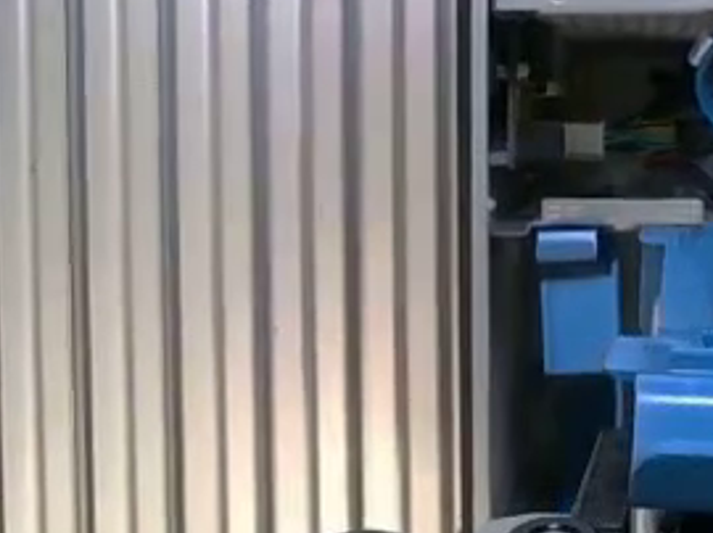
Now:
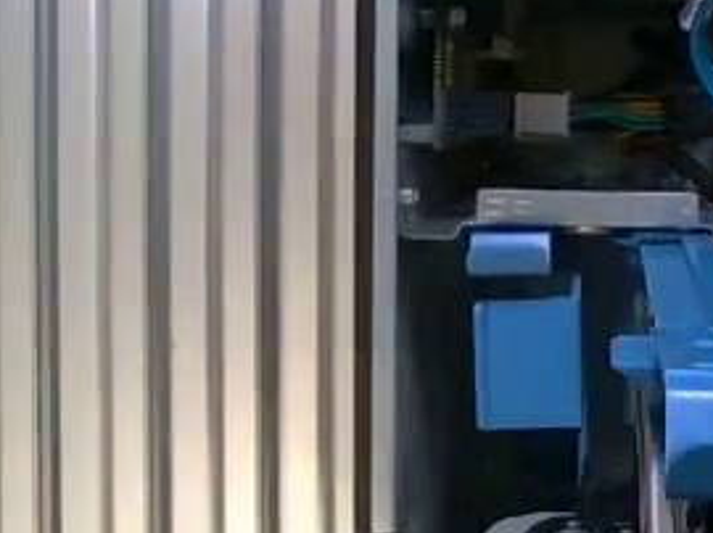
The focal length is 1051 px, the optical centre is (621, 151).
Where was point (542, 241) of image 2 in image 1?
[590, 236]
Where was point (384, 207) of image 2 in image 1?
[479, 214]
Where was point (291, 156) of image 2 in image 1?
[371, 172]
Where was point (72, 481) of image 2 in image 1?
[194, 441]
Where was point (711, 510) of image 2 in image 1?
on the gripper
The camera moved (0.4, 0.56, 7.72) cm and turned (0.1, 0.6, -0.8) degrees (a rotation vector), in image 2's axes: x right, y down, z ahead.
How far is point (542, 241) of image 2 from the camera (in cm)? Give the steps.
Same point in image 1: (590, 236)
Lens distortion: small
Corrected for the turn = (590, 236) rotated by (-0.1, -0.6, 0.8) degrees = (578, 237)
Disparity in x = 578 − 542 = 36 px
Pixels from centre = 578 − 621 = -43 px
Depth = (focal length × move right − pixels from centre × move ahead) ÷ disparity = (1051 × 0.4 − (-43) × 7.72) ÷ 36 = (420.4 − (-331.96)) ÷ 36 = 752.36 ÷ 36 = 20.9 cm
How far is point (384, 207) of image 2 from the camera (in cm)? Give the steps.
Same point in image 1: (479, 214)
Lens distortion: small
Corrected for the turn = (479, 214) rotated by (-0.1, -0.6, 0.8) degrees = (467, 214)
Disparity in x = 467 − 384 = 83 px
Pixels from centre = 467 − 621 = -154 px
Depth = (focal length × move right − pixels from centre × move ahead) ÷ disparity = (1051 × 0.4 − (-154) × 7.72) ÷ 83 = (420.4 − (-1188.88)) ÷ 83 = 1609.28 ÷ 83 = 19.4 cm
